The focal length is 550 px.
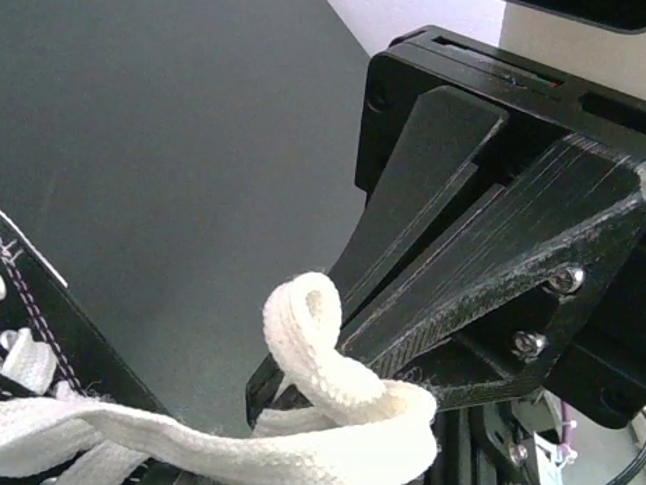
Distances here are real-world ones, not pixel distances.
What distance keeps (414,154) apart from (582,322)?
5.3cm

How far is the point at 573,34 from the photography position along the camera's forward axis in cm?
12.6

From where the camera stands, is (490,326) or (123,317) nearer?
(490,326)

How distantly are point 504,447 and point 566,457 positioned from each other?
0.125 m

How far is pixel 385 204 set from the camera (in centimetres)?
11.1

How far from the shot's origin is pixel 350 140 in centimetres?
42.6

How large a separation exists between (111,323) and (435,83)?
12.4 centimetres

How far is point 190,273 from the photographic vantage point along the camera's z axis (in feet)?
0.719

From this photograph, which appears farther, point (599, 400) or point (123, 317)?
point (123, 317)

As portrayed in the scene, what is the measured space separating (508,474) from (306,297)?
31.3 cm

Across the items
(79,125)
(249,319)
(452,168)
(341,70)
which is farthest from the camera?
(341,70)

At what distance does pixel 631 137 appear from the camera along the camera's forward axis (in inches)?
4.37

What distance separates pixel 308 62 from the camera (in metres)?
0.441

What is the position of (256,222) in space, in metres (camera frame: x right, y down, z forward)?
(-0.034, -0.009, 0.275)

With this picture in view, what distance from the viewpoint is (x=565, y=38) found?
0.128m

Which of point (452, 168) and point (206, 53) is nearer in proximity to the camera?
point (452, 168)

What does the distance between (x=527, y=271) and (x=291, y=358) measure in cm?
4.5

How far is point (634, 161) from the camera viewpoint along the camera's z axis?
0.104m

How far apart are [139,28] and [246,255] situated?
5.12 inches

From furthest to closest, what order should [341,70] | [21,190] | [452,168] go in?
1. [341,70]
2. [21,190]
3. [452,168]

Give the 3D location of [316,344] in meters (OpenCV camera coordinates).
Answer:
(-0.001, 0.016, 0.084)

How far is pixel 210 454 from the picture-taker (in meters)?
0.072

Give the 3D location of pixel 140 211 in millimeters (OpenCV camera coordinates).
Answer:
(-72, -12, 214)
